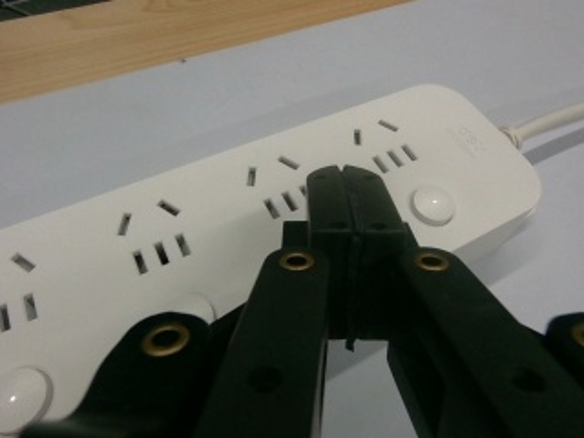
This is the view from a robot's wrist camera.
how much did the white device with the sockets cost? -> the photo doesn't show its price, so i can't tell.
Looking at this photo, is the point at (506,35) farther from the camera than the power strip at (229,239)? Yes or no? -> Yes.
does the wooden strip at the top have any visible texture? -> yes, it has a light wood grain running along it.
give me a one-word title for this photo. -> gripper
